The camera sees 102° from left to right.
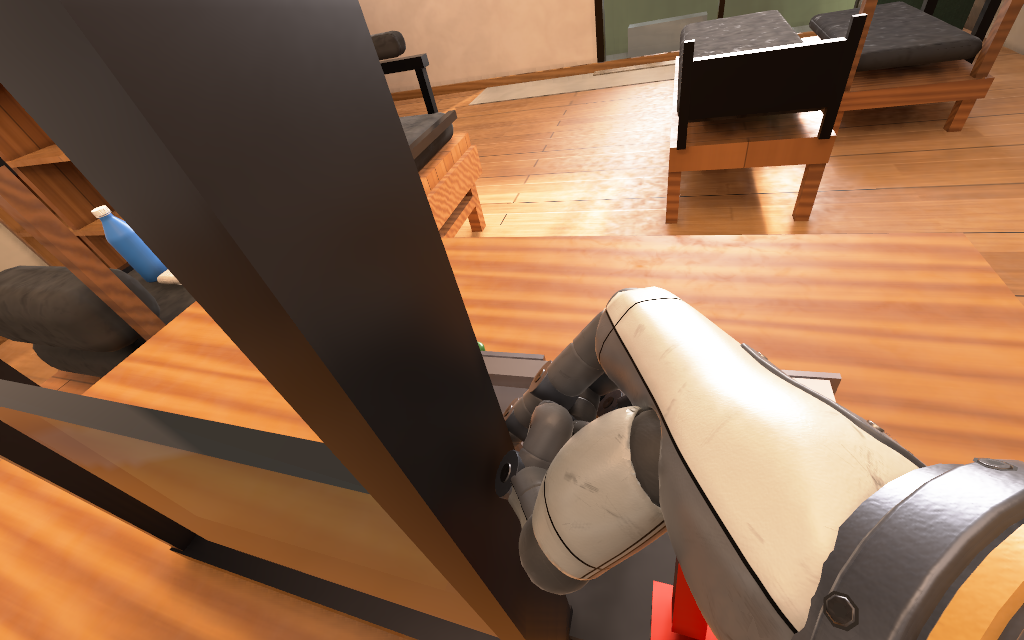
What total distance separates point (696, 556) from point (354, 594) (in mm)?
426

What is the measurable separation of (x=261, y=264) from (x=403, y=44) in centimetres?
233.7

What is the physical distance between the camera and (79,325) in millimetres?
926

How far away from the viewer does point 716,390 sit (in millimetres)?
84

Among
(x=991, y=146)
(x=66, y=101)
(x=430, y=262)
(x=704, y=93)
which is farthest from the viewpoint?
(x=991, y=146)

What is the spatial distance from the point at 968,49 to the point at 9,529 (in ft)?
12.746

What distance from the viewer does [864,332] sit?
0.536 m

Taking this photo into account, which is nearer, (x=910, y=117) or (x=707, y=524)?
(x=707, y=524)

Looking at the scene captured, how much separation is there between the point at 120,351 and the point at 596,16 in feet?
16.782

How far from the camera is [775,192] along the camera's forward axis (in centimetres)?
229.7

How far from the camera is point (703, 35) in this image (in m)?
2.597

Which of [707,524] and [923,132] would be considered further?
[923,132]

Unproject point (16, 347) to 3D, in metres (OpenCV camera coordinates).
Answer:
(-3.122, 0.173, 2.639)

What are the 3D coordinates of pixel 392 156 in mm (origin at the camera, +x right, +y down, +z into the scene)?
(-26, -36, 92)

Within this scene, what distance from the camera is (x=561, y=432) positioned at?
0.479ft

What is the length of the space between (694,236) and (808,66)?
144.4 cm

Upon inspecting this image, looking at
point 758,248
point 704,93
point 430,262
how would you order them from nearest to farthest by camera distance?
1. point 430,262
2. point 758,248
3. point 704,93

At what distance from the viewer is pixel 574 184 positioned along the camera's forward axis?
2.834 metres

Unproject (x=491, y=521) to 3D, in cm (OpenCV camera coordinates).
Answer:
(-0.8, 7.8, 16.3)

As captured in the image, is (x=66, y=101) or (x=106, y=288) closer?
(x=66, y=101)

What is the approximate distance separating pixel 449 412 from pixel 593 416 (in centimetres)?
7.1

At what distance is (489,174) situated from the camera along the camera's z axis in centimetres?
323.7

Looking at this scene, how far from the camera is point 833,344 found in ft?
1.744
